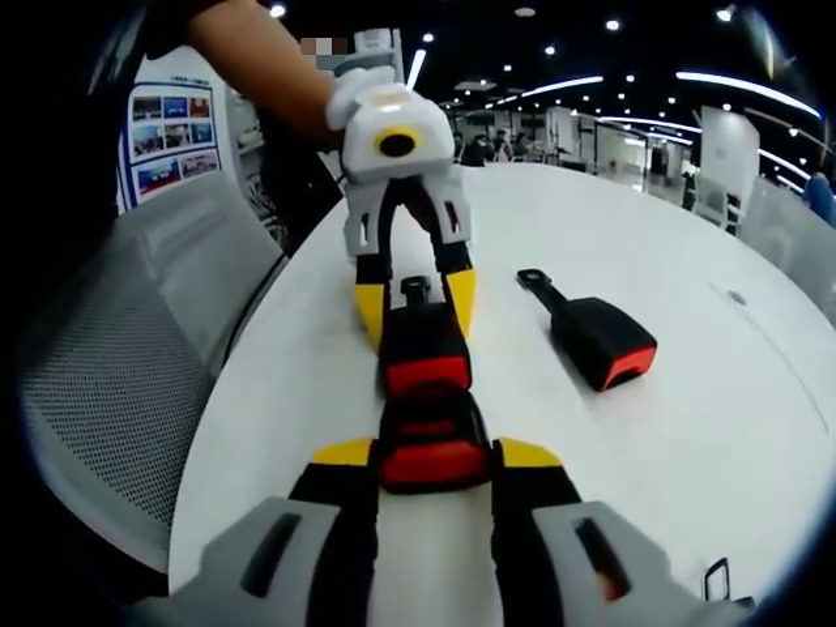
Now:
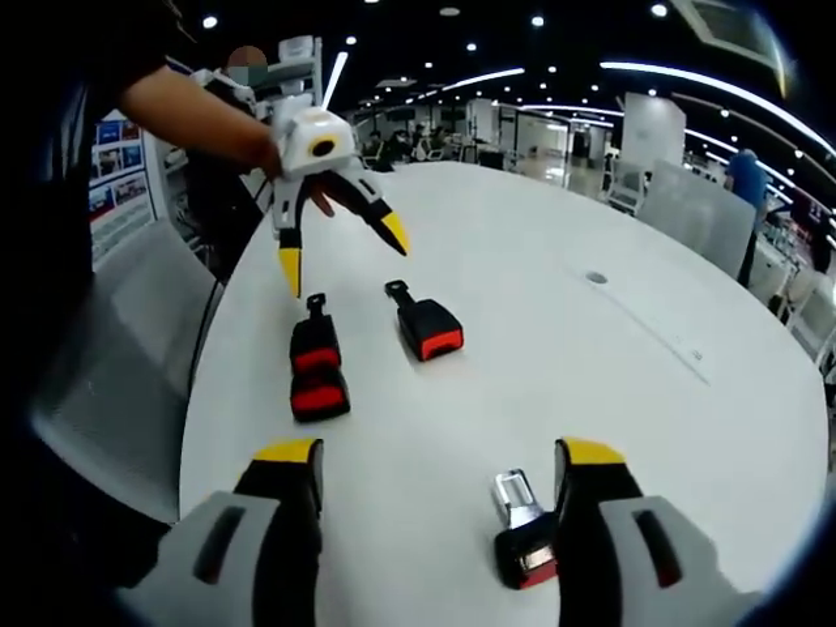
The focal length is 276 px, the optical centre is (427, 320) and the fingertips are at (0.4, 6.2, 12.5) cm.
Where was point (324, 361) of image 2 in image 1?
[446, 380]
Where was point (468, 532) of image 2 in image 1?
out of view
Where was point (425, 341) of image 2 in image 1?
[616, 361]
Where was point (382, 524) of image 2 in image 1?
out of view
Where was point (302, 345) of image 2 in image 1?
[401, 347]
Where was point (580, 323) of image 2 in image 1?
[741, 350]
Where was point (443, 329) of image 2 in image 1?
[635, 345]
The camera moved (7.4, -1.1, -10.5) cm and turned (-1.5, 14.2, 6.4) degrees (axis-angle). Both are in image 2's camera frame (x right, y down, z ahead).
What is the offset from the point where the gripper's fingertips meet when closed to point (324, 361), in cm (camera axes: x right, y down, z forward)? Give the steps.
In image 1: (446, 380)
Lens distortion: too large to triangulate
Depth by eye ≈ 24.3 cm
Right of the camera ≈ -9.6 cm
Down from the camera ≈ 3.8 cm
Offset = (right, down, depth) - fingertips = (-9.6, 3.8, 24.3) - (0.4, 6.2, 12.5) = (-10.0, -2.4, 11.8) cm
Between the fingers? no
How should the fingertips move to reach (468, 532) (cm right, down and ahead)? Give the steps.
In image 1: out of view, so can't triangulate
Depth by eye ≈ 14.2 cm
Right of the camera ≈ 2.7 cm
Down from the camera ≈ 14.1 cm
Offset = (right, down, depth) - fingertips = (2.7, 14.1, 14.2) - (0.4, 6.2, 12.5) = (2.3, 7.9, 1.7) cm
Between the fingers? no
